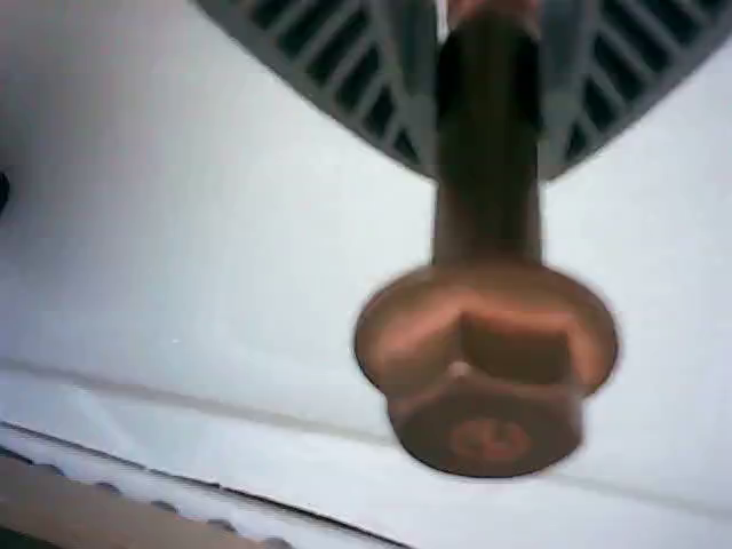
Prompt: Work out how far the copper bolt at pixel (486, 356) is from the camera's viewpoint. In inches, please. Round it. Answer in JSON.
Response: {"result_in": 2}

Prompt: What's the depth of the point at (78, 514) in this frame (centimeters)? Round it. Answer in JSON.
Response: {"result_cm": 26}

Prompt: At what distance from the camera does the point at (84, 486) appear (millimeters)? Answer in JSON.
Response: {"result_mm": 257}

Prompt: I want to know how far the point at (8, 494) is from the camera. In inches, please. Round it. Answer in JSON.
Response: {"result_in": 10}

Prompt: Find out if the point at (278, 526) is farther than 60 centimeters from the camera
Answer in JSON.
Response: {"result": false}

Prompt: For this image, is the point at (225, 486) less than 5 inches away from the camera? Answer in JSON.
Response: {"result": false}

